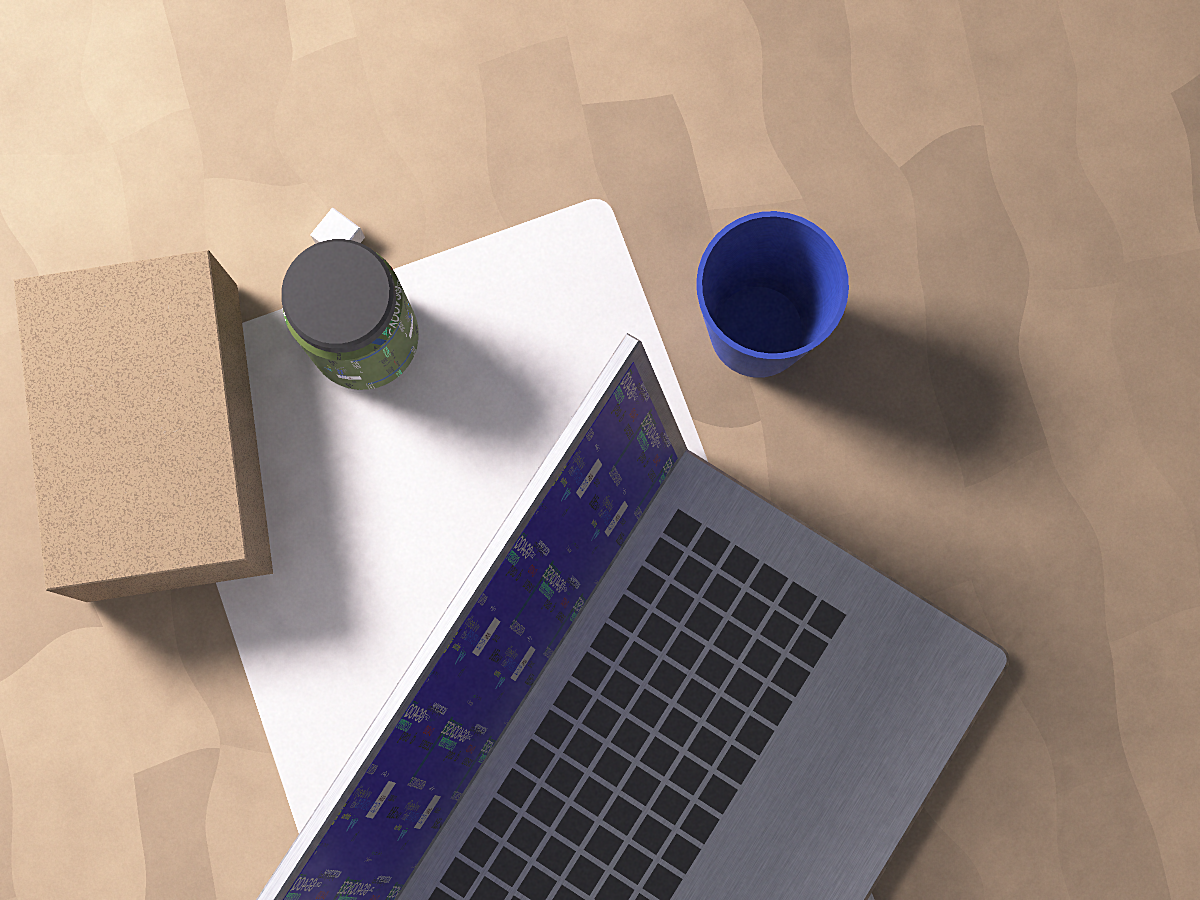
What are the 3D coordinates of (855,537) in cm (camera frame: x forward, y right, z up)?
(105.4, 14.5, -5.0)

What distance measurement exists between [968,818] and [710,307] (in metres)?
0.318

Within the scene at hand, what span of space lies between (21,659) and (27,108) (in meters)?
0.326

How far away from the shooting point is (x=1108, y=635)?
1.043m

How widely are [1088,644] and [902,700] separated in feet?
0.369

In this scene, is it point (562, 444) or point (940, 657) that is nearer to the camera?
point (562, 444)

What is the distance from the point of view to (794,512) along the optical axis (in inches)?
41.61

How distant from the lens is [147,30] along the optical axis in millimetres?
1109

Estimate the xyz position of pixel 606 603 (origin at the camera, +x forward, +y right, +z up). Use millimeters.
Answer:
(1037, 4, -86)

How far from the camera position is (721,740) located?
3.356 feet

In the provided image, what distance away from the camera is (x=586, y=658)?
103.1cm

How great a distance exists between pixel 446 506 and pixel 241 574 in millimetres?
121

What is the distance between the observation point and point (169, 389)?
0.993 metres

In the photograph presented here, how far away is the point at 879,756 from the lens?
1.022 m

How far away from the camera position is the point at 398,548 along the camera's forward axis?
1.056m
